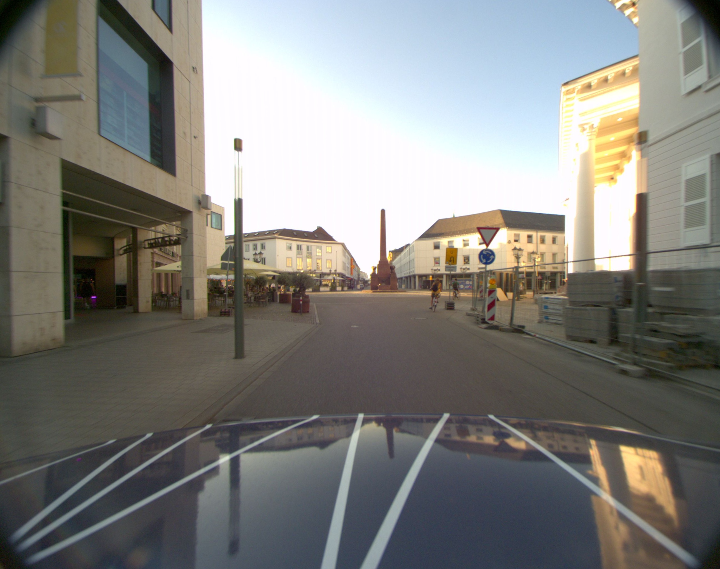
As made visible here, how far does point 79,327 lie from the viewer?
852 centimetres

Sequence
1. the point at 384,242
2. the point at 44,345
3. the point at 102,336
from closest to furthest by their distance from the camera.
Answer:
1. the point at 44,345
2. the point at 102,336
3. the point at 384,242

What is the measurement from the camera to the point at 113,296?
15936 millimetres

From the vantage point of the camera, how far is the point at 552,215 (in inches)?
2256

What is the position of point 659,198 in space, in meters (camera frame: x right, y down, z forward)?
(10.74, -3.19, 9.12)

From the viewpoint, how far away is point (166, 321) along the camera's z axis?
10.2 meters

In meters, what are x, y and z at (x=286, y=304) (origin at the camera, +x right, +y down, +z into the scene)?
(-5.73, 1.34, 19.26)

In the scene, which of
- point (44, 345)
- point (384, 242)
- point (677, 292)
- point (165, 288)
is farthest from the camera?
point (384, 242)

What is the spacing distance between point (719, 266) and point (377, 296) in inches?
785

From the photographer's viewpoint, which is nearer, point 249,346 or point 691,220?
point 249,346

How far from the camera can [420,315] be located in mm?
11950

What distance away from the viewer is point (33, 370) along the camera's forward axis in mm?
4675

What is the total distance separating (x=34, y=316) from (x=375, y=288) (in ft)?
99.7

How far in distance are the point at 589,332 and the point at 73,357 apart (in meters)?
11.6

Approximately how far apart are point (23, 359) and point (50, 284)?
1571mm

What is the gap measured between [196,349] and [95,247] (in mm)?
14426

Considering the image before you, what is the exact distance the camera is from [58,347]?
5604mm

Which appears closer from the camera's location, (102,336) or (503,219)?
(102,336)

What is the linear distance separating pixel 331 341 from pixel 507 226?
51.3 metres

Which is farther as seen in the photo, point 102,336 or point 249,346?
point 102,336

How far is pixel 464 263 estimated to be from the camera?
54.1m

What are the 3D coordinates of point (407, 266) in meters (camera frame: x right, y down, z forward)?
(13.11, -5.85, 71.90)

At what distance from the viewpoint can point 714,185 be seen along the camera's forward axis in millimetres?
7645
